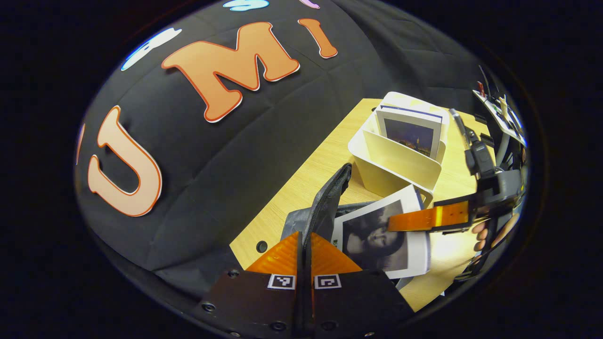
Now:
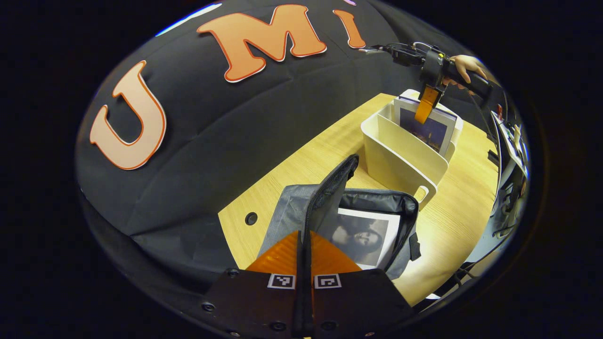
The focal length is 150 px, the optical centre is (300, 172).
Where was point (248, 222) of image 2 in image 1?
[259, 250]
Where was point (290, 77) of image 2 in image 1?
[270, 105]
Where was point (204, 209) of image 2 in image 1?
[216, 243]
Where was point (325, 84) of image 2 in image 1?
[305, 104]
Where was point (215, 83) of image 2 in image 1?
[197, 125]
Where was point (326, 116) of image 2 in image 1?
[313, 135]
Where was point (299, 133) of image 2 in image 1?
[291, 157]
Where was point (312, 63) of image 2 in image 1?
[288, 85]
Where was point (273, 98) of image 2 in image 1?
[258, 130]
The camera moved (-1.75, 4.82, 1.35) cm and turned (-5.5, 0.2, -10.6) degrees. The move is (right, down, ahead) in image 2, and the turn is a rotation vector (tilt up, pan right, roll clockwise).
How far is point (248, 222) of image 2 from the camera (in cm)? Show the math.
In image 1: (259, 250)
Lens distortion: too large to triangulate
Estimated depth ≈ 50.9 cm
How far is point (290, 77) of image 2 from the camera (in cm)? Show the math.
In image 1: (270, 105)
Lens distortion: too large to triangulate
Estimated depth ≈ 39.4 cm
